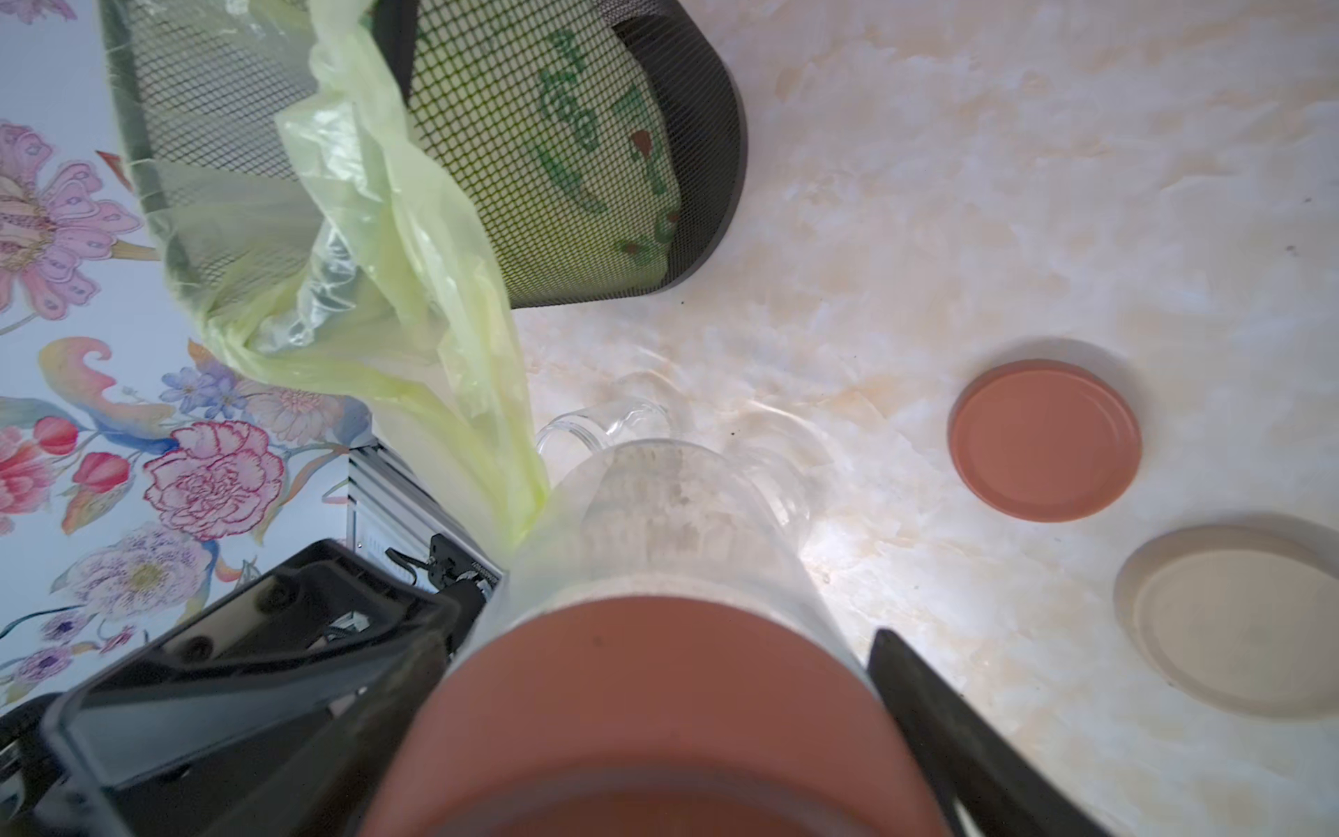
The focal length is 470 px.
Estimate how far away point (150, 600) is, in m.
0.567
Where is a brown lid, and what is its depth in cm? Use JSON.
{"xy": [1043, 428], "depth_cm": 25.2}
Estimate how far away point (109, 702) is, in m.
0.105
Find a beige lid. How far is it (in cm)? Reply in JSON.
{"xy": [1197, 602], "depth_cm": 22.8}
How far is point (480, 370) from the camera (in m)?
0.133
